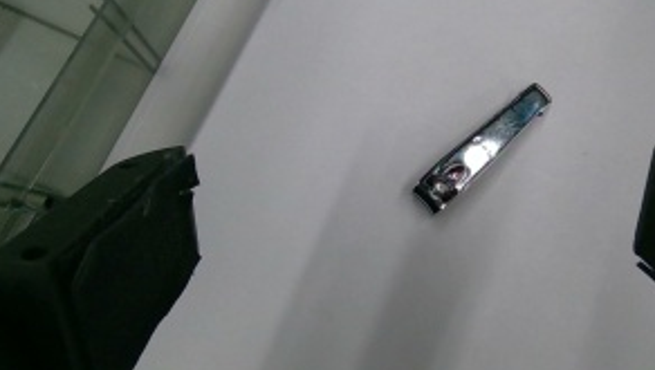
closer one? the clipper at 487,149 / point 158,169
=> point 158,169
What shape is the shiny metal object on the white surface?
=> It is long and narrow, like a slim bar.
Say the depth of point 416,236. Answer in inches.
=> 6.0
Looking at this photo, what's the depth of point 615,339? Answer in inches.
=> 5.8
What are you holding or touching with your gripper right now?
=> Your gripper isn't holding or touching anything.
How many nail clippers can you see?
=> You can see one nail clipper.
Tell me the distance between point 382,350 and point 268,57. Answer in inches.
=> 3.9
